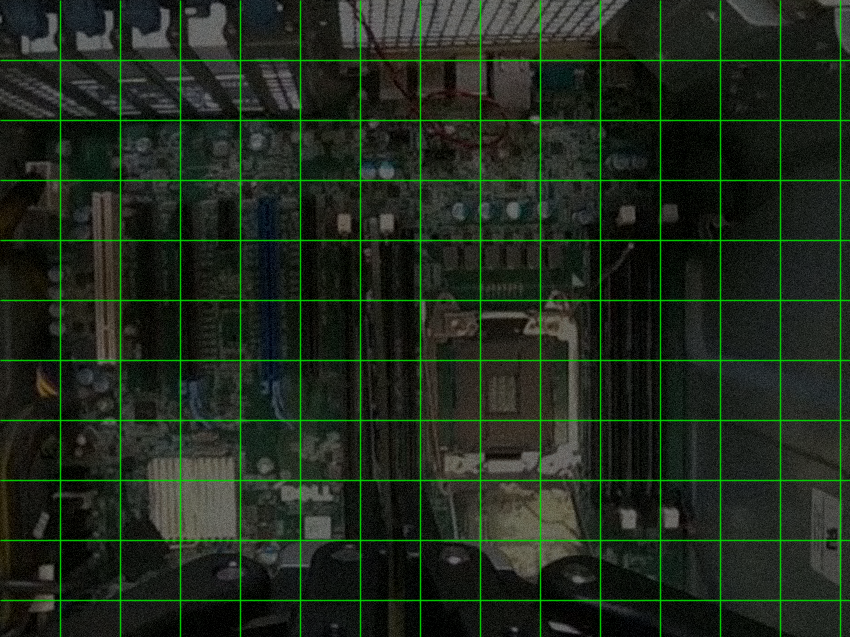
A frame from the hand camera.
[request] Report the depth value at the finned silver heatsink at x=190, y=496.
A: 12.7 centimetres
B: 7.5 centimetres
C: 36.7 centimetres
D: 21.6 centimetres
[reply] C
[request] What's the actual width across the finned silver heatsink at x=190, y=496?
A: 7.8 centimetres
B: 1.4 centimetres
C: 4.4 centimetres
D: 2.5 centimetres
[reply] C
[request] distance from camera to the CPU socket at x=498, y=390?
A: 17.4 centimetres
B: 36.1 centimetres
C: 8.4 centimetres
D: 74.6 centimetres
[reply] B
